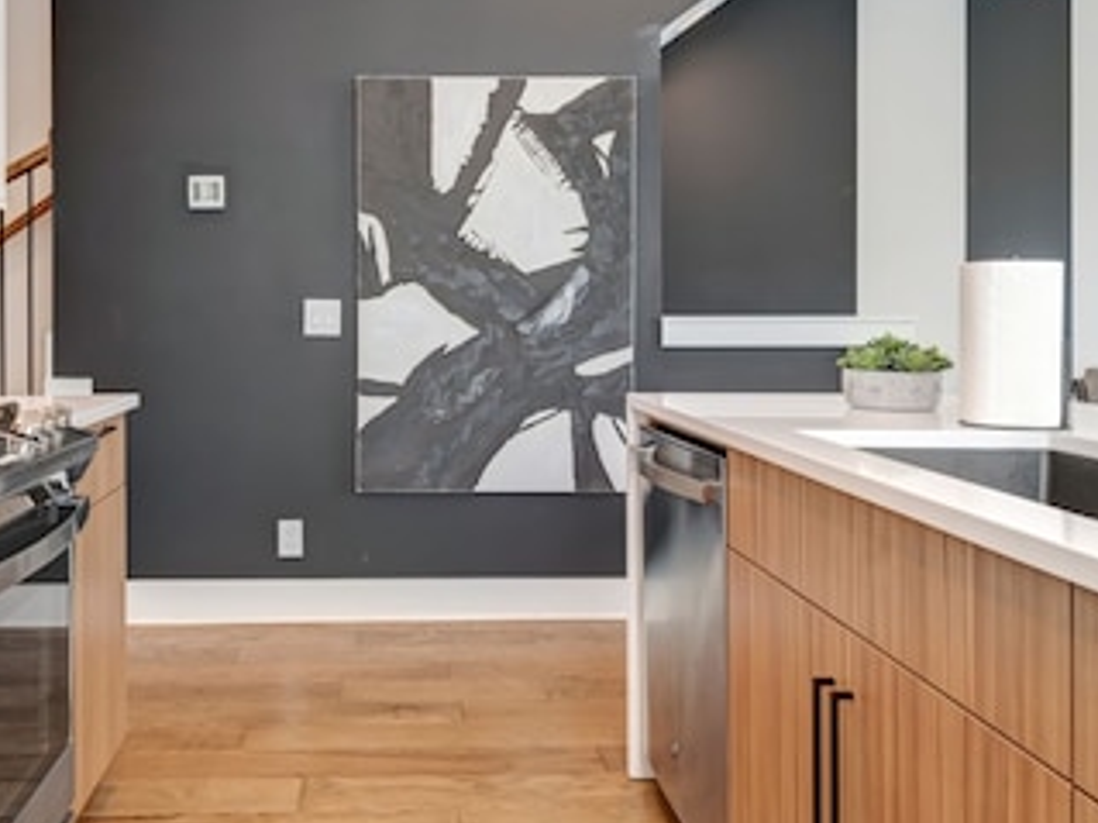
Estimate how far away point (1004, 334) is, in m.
1.819
